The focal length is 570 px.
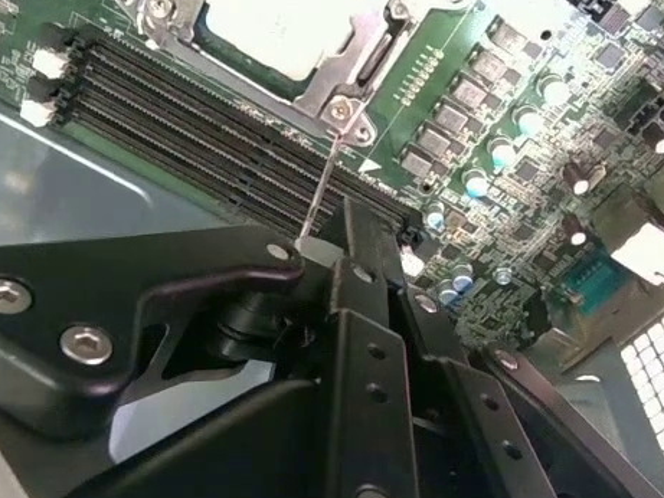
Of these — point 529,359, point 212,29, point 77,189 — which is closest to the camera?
point 212,29

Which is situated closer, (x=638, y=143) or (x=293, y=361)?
(x=293, y=361)

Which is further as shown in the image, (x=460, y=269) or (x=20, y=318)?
(x=460, y=269)

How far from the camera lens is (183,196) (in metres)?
0.24

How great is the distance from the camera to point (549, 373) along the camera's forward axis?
23.2 cm

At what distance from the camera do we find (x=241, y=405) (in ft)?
0.26

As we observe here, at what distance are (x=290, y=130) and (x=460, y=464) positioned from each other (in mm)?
157

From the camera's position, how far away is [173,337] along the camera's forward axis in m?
0.09

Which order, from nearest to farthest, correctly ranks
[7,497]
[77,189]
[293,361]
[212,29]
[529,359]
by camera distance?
1. [7,497]
2. [293,361]
3. [212,29]
4. [77,189]
5. [529,359]

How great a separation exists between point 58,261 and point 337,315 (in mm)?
45

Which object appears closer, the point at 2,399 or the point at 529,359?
the point at 2,399

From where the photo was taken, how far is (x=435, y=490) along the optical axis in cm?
7.9

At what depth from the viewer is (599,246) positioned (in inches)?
9.02

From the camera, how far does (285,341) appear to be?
4.36 inches

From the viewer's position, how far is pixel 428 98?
20.5 cm

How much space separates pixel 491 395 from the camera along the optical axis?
9.6 cm

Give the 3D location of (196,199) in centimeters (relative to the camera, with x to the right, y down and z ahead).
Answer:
(-5.6, -2.1, 23.7)

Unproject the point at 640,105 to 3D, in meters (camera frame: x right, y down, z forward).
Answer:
(0.105, -0.049, 0.197)

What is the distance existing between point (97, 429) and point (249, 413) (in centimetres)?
2.0

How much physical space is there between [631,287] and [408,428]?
0.578 ft

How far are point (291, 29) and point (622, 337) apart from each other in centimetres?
16.2

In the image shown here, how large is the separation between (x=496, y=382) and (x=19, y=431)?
75mm

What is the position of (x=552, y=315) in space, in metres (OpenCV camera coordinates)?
(0.089, 0.027, 0.232)
